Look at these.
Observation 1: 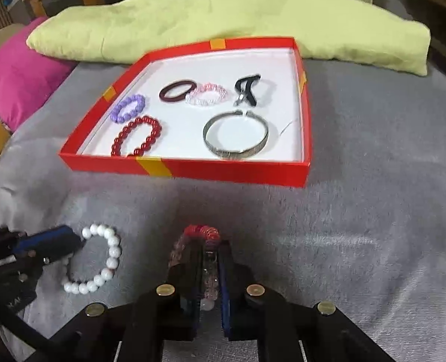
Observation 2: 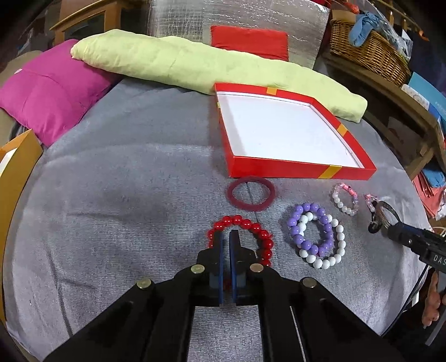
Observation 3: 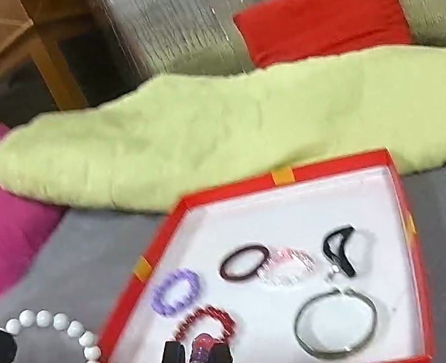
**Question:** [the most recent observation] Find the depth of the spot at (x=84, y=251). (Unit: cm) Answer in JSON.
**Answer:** {"value_cm": 52.2}

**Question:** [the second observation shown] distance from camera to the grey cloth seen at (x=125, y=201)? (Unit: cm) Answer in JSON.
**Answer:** {"value_cm": 15.2}

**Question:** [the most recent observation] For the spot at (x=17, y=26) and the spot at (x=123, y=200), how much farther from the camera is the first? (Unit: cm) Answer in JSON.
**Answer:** {"value_cm": 37.3}

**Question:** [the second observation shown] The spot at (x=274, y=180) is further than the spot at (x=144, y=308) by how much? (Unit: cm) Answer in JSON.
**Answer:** {"value_cm": 14.6}

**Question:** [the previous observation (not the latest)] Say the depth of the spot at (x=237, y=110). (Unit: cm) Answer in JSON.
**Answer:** {"value_cm": 29.2}

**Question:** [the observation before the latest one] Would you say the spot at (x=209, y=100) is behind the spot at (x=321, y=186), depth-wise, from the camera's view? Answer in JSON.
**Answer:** {"value": true}

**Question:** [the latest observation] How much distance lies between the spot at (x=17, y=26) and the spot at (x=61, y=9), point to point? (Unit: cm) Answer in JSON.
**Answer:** {"value_cm": 14.3}

